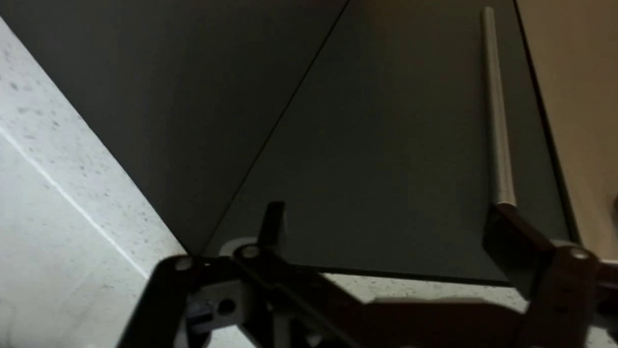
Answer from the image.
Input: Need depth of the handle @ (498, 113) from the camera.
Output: 30.9 centimetres
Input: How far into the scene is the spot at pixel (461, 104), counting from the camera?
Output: 36.9 centimetres
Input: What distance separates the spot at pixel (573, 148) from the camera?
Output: 29.4 centimetres
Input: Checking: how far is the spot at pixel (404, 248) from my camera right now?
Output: 26.7 centimetres
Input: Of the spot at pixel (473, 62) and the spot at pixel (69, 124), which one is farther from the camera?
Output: the spot at pixel (473, 62)
